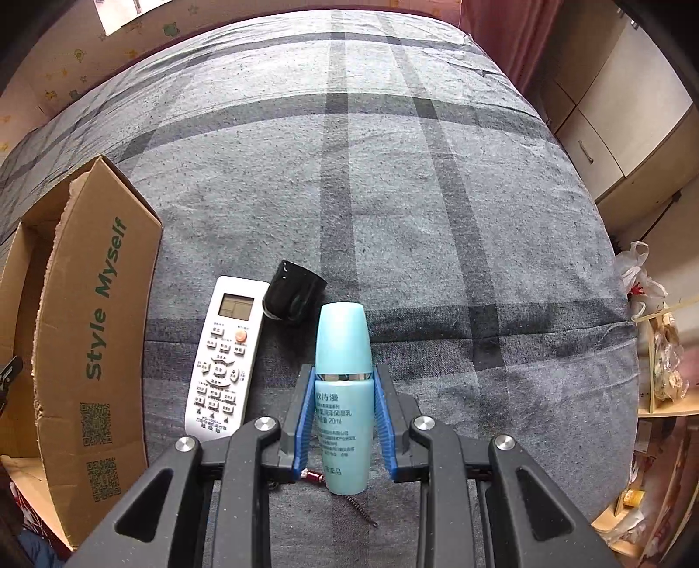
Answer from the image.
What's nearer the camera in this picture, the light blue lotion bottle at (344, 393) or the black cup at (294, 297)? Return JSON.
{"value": "light blue lotion bottle"}

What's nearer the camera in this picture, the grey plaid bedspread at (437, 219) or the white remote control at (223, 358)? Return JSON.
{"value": "white remote control"}

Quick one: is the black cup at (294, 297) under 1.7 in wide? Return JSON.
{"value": true}

